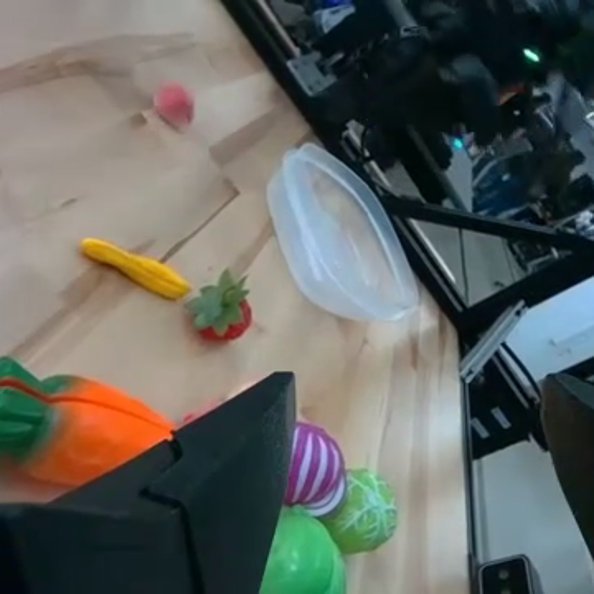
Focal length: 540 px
Tell me the along-axis distance from the gripper's tips to the strawberry at x=220, y=311. Answer in cm.
19.8 centimeters.
Left/right offset of the strawberry at x=220, y=311 with respect to the end effector (cm)?
Left by 10.1 centimeters.
